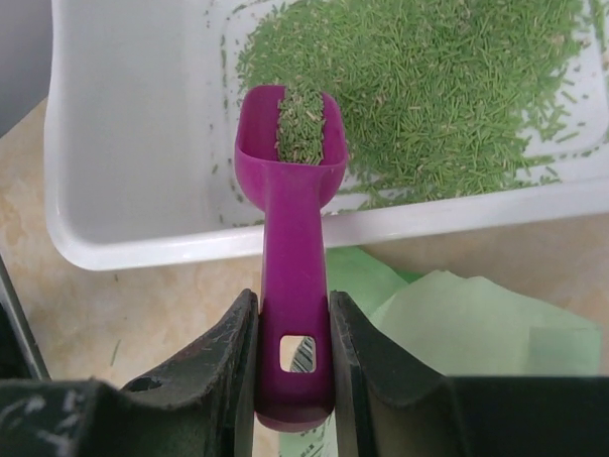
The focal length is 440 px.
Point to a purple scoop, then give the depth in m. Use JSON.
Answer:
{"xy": [293, 169], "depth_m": 0.175}

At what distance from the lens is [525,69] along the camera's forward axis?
1.074 feet

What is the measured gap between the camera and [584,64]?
1.040 ft

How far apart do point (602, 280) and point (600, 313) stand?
0.074 feet

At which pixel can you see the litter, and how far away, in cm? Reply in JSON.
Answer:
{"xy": [430, 83], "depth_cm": 34.2}

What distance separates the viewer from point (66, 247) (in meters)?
0.265

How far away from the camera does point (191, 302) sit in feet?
1.313

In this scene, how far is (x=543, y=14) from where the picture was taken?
0.327m

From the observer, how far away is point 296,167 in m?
0.176

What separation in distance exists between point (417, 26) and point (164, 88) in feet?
0.719

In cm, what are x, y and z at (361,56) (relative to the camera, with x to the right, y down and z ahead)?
(4.8, -14.4, 36.7)

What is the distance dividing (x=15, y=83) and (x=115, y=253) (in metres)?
0.397

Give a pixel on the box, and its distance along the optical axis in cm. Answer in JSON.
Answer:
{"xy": [137, 256], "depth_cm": 24.8}

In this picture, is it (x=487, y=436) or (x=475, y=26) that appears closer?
(x=487, y=436)

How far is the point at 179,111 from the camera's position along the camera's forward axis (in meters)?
0.401

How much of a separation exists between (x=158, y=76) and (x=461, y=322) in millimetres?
324

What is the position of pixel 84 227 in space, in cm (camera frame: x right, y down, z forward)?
(-14.0, -0.1, 27.8)

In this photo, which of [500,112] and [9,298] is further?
[9,298]

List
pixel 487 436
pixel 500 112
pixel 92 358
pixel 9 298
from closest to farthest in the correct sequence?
pixel 487 436 < pixel 500 112 < pixel 92 358 < pixel 9 298

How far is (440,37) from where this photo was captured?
0.345 m
